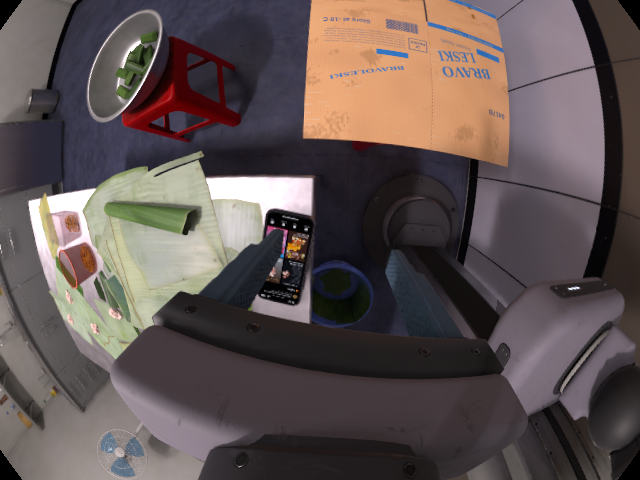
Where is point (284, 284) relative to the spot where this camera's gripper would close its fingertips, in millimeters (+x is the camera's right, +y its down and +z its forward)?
(-69, 57, 135)

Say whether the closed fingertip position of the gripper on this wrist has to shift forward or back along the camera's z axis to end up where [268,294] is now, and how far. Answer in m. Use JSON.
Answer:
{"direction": "forward", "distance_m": 0.143}

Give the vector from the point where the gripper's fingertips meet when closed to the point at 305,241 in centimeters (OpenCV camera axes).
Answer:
(-3.5, -0.9, 11.1)

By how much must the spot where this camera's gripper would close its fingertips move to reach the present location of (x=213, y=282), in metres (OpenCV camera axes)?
(-0.068, 0.011, -0.101)

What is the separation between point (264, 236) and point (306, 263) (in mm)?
71

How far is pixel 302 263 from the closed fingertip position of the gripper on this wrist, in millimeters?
130

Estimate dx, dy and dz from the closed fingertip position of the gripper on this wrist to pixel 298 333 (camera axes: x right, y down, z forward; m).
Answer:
(-0.022, 0.020, -0.137)

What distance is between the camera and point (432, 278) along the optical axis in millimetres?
617

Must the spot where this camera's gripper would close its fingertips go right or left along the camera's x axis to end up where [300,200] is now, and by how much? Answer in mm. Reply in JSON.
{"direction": "left", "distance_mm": 42}

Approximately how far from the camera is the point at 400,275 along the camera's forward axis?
0.165 meters

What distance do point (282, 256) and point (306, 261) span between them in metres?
0.035

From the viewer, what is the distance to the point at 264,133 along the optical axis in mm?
948

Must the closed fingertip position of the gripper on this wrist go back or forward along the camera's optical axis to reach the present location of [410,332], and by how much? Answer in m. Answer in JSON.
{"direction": "back", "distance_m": 0.083}

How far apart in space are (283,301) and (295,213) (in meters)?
0.142

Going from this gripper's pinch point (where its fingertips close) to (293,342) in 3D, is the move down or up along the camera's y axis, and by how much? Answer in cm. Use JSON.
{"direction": "down", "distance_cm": 2.1}

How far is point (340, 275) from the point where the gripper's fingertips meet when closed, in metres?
0.942

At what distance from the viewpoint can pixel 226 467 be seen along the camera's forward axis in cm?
2.6

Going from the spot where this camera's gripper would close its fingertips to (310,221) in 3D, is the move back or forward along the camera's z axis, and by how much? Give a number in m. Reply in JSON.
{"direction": "forward", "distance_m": 0.101}

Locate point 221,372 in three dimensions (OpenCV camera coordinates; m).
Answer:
(-0.025, 0.034, 0.049)

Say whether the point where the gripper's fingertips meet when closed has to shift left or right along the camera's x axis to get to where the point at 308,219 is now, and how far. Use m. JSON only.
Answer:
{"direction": "left", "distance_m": 0.030}
